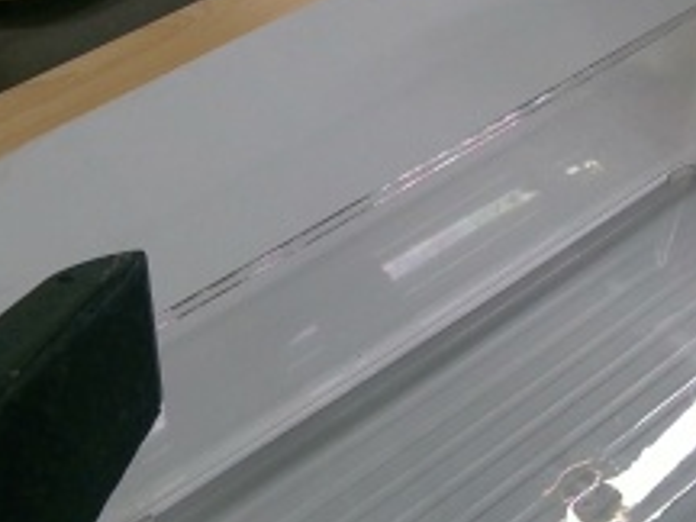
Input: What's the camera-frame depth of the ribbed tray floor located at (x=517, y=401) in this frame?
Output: Roughly 22.6 centimetres.
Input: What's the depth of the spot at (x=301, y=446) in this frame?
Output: Roughly 23.4 centimetres.
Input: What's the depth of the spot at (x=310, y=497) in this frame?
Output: Roughly 22.2 centimetres.
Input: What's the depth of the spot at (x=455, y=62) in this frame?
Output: Roughly 34.4 centimetres.
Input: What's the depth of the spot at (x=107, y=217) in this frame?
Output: Roughly 32.5 centimetres.
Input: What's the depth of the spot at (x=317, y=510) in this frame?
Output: Roughly 21.9 centimetres.
